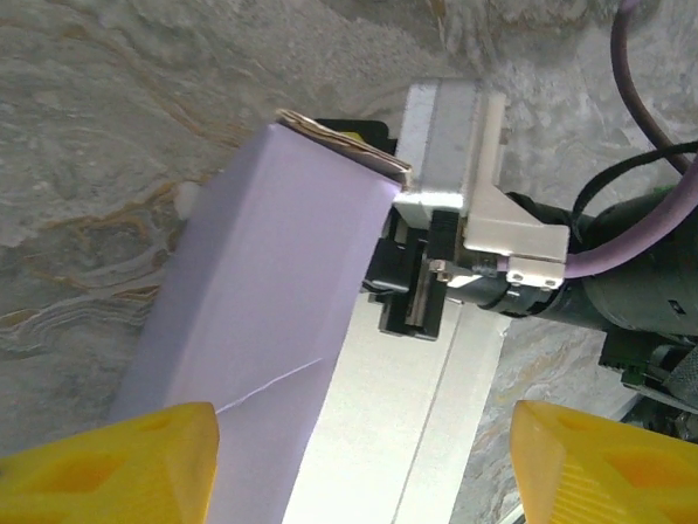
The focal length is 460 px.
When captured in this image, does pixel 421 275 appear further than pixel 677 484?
Yes

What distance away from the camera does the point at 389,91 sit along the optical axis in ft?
0.919

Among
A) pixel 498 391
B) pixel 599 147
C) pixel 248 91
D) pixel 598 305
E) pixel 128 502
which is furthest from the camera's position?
pixel 599 147

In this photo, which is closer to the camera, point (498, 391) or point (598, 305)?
point (598, 305)

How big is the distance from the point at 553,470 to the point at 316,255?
0.071 metres

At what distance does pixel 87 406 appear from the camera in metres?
0.219

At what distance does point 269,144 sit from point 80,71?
0.513ft

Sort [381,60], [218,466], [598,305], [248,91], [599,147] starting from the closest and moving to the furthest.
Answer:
[218,466]
[598,305]
[248,91]
[381,60]
[599,147]

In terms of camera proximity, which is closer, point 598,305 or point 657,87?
point 598,305

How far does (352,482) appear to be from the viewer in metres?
0.280

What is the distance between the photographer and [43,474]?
66 mm

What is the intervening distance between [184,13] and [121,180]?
0.091 meters

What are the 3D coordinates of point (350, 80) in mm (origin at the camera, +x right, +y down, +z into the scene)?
(1, -107, 269)

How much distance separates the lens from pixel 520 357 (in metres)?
0.334

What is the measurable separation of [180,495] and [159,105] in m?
0.200

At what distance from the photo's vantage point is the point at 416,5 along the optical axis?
0.285m

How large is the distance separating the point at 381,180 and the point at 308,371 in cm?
5.4

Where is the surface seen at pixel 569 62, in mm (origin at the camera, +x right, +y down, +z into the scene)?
(170, -153, 344)

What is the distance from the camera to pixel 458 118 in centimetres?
13.4

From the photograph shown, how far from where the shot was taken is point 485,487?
325mm

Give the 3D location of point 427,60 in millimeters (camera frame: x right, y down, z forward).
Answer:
(50, -129, 290)

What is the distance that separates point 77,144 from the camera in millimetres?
212
